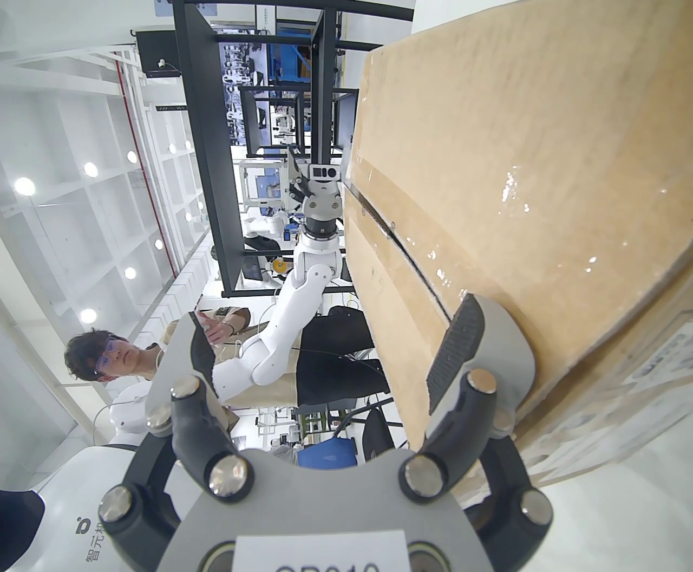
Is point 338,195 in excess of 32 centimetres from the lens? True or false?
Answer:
true
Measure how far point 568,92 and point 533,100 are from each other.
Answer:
around 1.2 centimetres
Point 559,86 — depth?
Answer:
around 6.6 centimetres
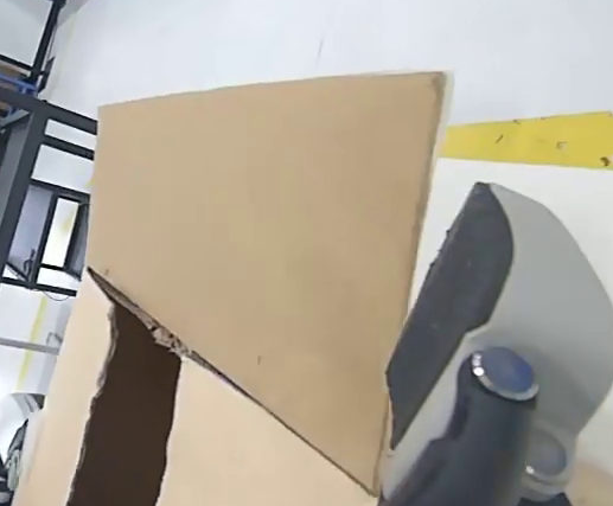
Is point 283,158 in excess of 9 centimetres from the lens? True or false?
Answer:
true
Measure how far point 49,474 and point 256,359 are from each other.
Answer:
around 22.5 centimetres
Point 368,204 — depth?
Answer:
around 18.5 centimetres
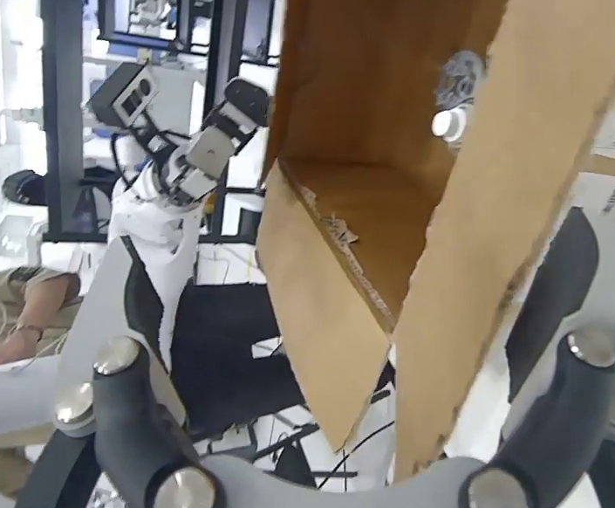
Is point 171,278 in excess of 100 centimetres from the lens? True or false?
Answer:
false
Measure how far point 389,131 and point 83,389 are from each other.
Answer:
around 47.7 centimetres
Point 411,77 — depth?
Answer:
around 46.8 centimetres
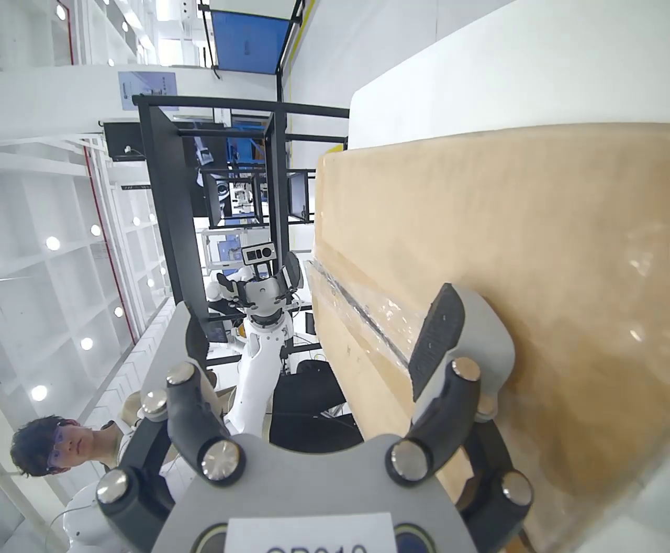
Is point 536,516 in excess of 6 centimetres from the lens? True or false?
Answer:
true
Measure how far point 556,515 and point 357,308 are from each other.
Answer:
around 16.0 centimetres
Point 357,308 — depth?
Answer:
around 21.9 centimetres
